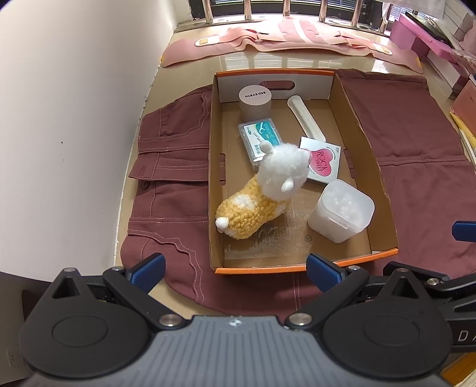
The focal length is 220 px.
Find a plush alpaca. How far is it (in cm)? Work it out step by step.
Position in the image: (265, 196)
Edge pixels: (233, 237), (294, 145)
Apparent size = √((294 − 233)² + (237 − 145)²) = 110 px
Real size ≈ 12.4 cm
Distance = focal length × real size / apparent size = 220 × 12.4 / 110 = 24.8 cm
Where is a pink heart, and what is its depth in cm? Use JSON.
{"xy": [321, 157], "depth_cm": 31.4}
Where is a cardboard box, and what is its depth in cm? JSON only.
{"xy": [280, 247], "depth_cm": 29.4}
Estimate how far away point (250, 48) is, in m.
0.50
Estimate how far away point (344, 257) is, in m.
0.28
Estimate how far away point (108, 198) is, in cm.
31.8
